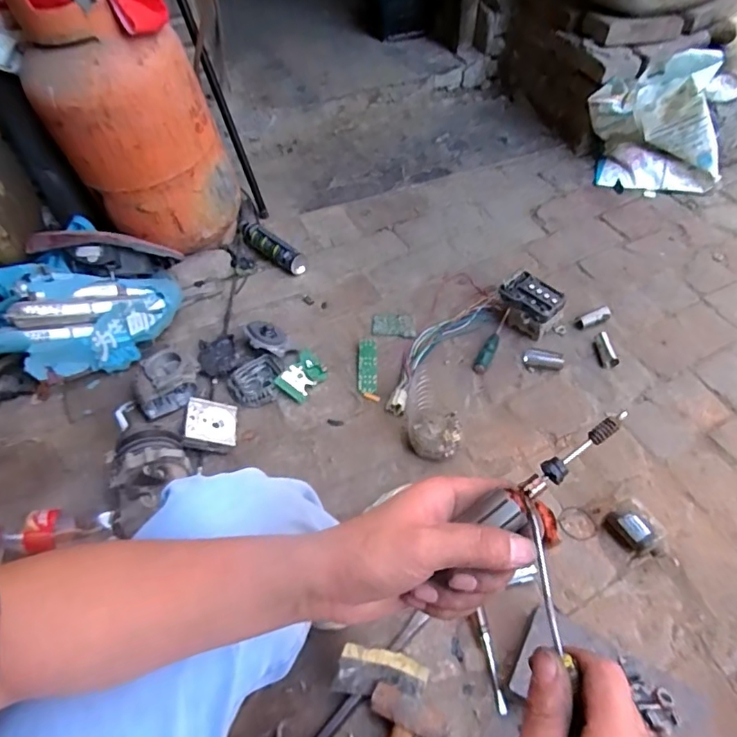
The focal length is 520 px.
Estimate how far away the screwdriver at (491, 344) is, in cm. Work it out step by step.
Edge pixels: (510, 308), (476, 373)
Physical size across the line of sight: about 15.4 cm
Size in the image = sqrt((510 - 476)^2 + (373 - 308)^2) = 73 px
Depth = focal length * physical size / size in the image = 520 * 15.4 / 73 = 109.7 cm
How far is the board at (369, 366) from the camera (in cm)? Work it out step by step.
Edge pixels: (370, 338), (373, 401)
Physical size across the line of sight: about 12.9 cm
Size in the image = sqrt((373 - 370)^2 + (401 - 338)^2) = 63 px
Depth = focal length * physical size / size in the image = 520 * 12.9 / 63 = 106.5 cm
